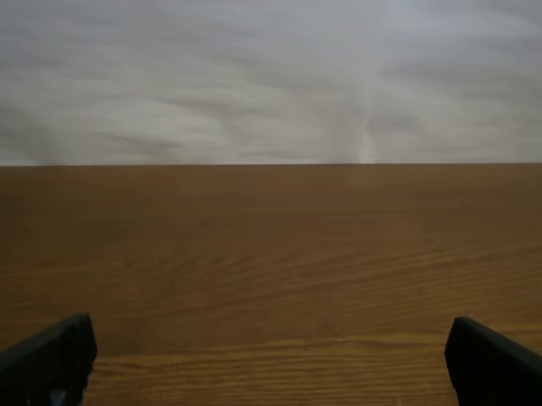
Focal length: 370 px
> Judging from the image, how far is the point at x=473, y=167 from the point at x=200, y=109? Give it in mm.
516 mm.
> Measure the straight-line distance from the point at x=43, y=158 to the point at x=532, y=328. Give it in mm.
698 mm.
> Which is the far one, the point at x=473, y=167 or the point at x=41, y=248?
The point at x=473, y=167.
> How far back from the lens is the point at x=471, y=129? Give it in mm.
679 mm.
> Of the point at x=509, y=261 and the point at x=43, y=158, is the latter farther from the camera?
Yes.
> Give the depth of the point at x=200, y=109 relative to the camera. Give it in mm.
597 mm.
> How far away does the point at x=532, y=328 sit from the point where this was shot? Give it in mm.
341 mm.
